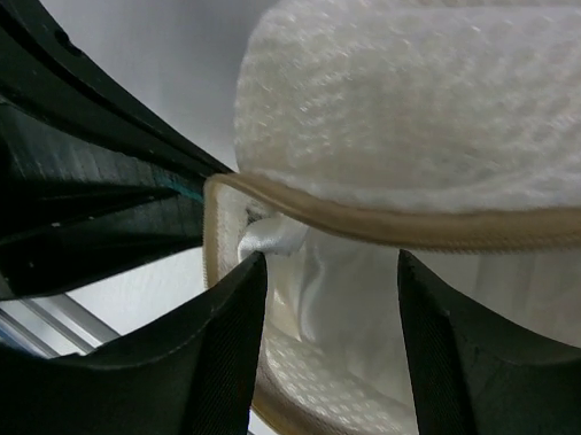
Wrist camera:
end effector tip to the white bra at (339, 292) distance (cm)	1
